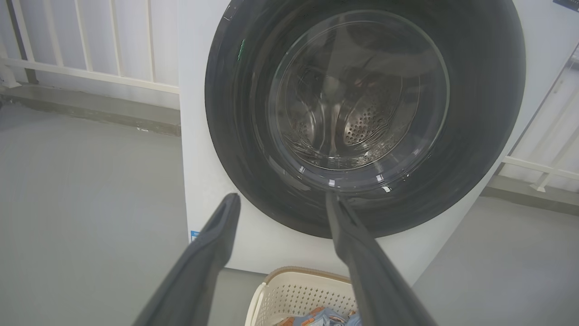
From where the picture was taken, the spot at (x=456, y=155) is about 0.361 metres away.
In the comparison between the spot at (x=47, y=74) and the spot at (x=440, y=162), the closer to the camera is the spot at (x=440, y=162).
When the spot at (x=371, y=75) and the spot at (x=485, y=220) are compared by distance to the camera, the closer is the spot at (x=371, y=75).
